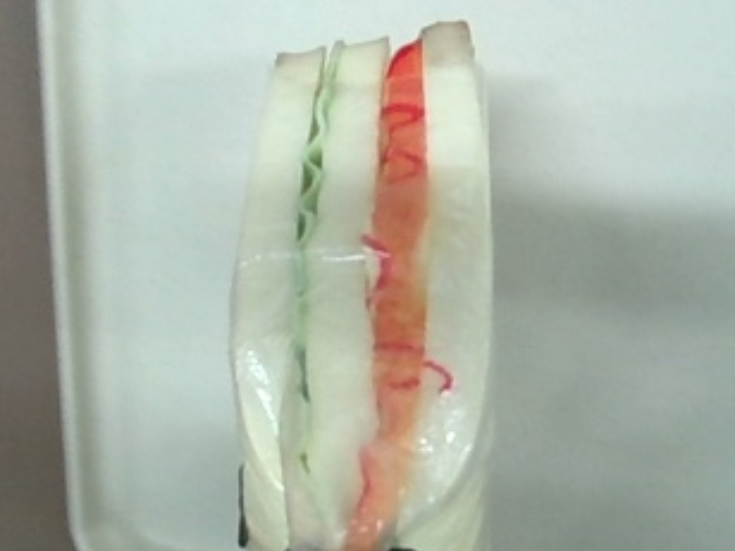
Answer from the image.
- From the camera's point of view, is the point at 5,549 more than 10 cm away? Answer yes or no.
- Yes
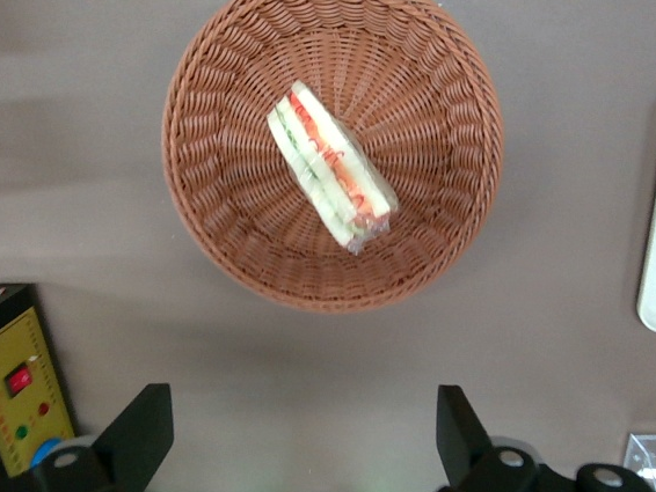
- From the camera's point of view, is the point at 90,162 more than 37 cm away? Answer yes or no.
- Yes
